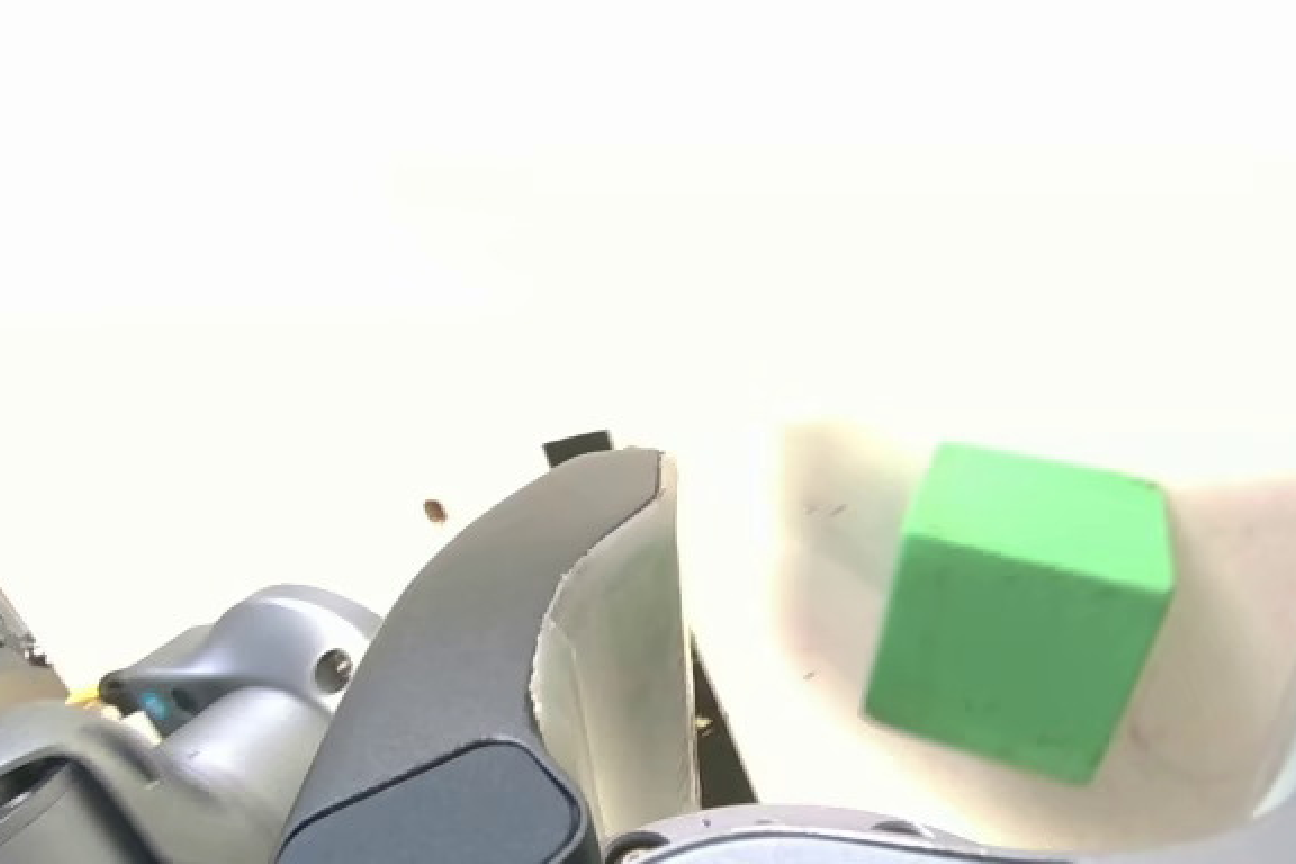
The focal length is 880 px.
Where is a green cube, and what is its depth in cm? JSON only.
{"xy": [1029, 597], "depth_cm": 13.4}
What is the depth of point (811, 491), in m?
0.18
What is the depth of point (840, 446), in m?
0.18
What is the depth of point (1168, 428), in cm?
15.1
